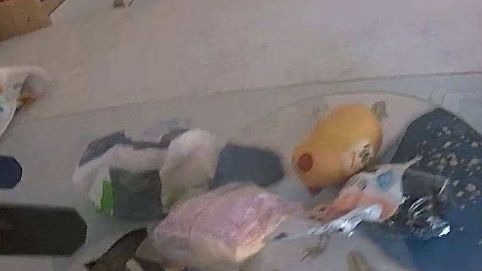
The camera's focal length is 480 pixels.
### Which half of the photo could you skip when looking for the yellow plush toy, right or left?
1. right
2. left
2

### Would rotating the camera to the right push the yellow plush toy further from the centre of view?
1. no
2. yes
1

